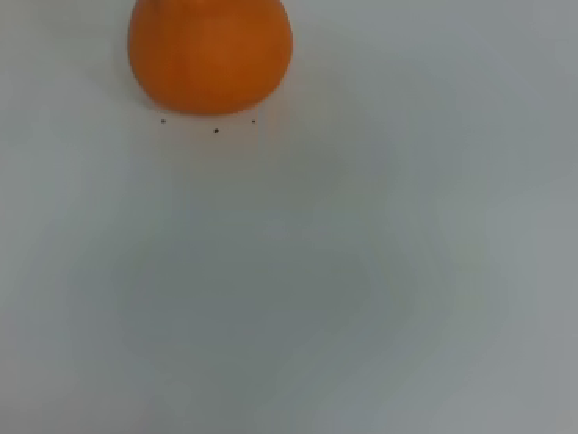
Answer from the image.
### Work out how far the point at <472, 83> is from the camera's viewpoint.
about 511 millimeters

### What's the z-distance of the point at <259, 22> from the camera?
about 456 millimeters

### What's the distance to the point at <552, 55> from the camera position?
about 523 millimeters

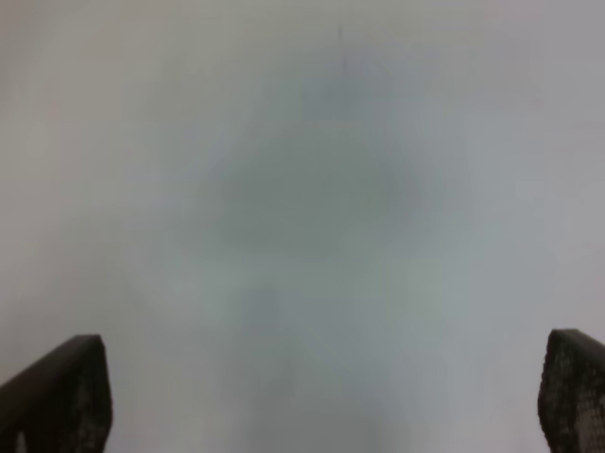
### Work out how far the point at <137, 299> is from the camera's viewpoint.
about 376 millimeters

### What's the z-distance of the point at <504, 254> from the camera?
about 376 millimeters

### What's the distance to the point at <382, 341> from the camera position?
about 355 millimeters

